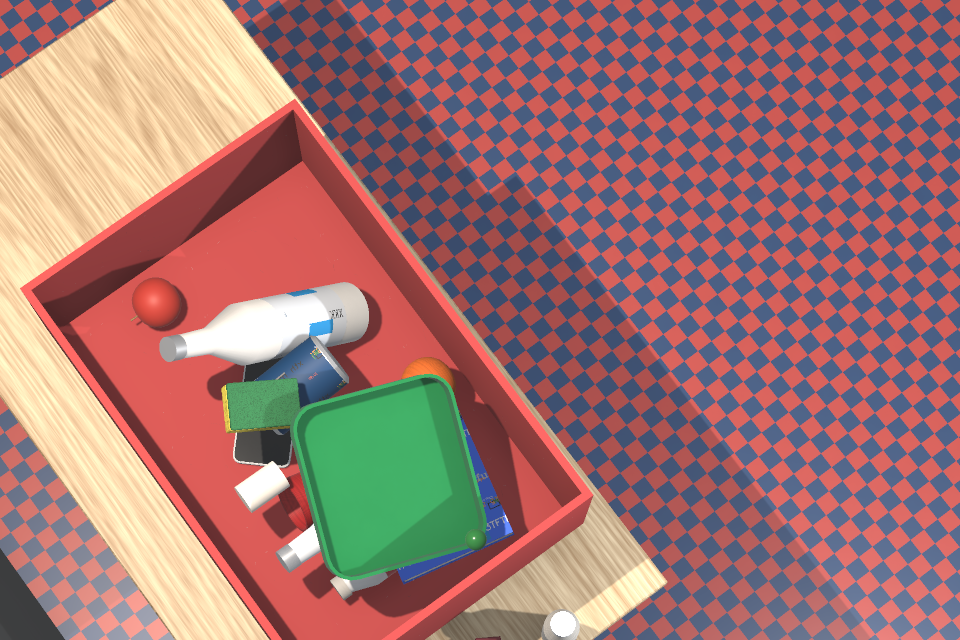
(1) What's the distance to the ball @ (475, 539) from the camera position?
Solution: 3.05 metres
(2) Between the spot at pixel (250, 500) and the cylinder @ (262, 486), how far is it?
Solution: 0.02 metres
(3) distance camera the cylinder @ (262, 486)
Solution: 3.08 metres
(4) Next, the distance between the ball @ (475, 539) and the bottle @ (275, 325).
Solution: 0.35 metres
(5) Depth reading at the spot at pixel (323, 551)?
Solution: 3.05 metres
(6) Looking at this photo, what's the depth of the sponge @ (260, 405)?
Solution: 3.06 metres
